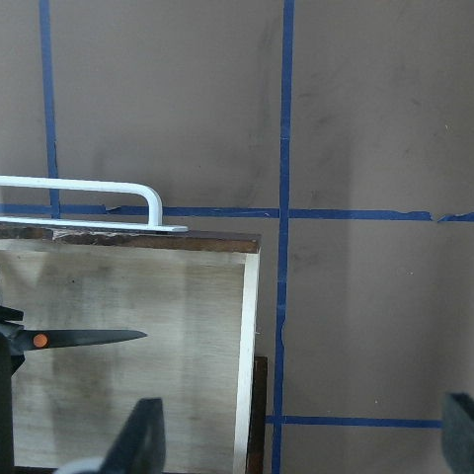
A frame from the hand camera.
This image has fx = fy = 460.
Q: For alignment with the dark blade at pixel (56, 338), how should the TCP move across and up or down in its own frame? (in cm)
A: left by 17.2 centimetres, down by 3.6 centimetres
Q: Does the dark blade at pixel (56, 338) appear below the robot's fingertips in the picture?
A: no
